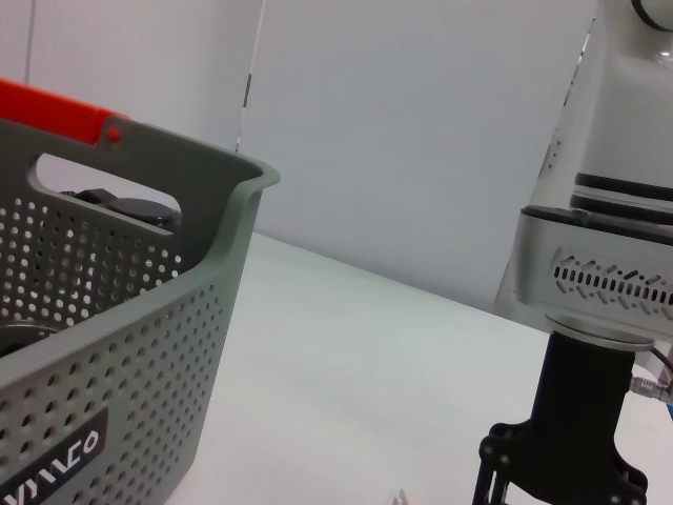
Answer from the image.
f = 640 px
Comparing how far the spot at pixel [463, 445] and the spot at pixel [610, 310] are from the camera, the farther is the spot at pixel [463, 445].
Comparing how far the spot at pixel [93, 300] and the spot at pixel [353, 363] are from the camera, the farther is the spot at pixel [353, 363].
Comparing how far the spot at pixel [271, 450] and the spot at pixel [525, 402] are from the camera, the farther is the spot at pixel [525, 402].
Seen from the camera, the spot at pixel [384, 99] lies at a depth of 0.84 m.
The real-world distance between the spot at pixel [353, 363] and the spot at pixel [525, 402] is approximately 0.17 m.
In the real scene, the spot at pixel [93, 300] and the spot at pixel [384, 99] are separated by 0.52 m, point to point.
